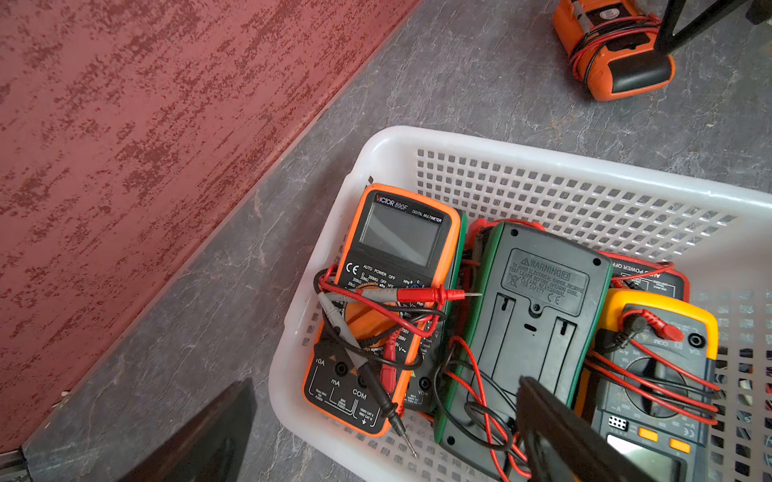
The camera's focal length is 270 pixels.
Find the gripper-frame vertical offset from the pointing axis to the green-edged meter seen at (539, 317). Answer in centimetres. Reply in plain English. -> The up/down offset of the green-edged meter seen at (539, 317) from the tool axis, in the gripper's frame, is 5.0 centimeters down.
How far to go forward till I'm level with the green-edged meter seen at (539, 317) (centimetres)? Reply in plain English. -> Moving straight along its axis, the tool tip reaches the level of the green-edged meter seen at (539, 317) after 9.1 centimeters.
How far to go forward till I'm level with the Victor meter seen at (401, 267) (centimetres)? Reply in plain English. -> Moving straight along its axis, the tool tip reaches the level of the Victor meter seen at (401, 267) after 10.9 centimeters.
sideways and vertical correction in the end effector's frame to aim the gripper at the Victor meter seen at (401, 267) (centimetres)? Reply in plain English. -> The sideways and vertical offset from the gripper's axis to the Victor meter seen at (401, 267) is 1.3 centimeters to the right and 2.1 centimeters down.
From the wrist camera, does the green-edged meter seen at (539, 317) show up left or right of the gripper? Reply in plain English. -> Relative to my fingers, the green-edged meter seen at (539, 317) is on my right.
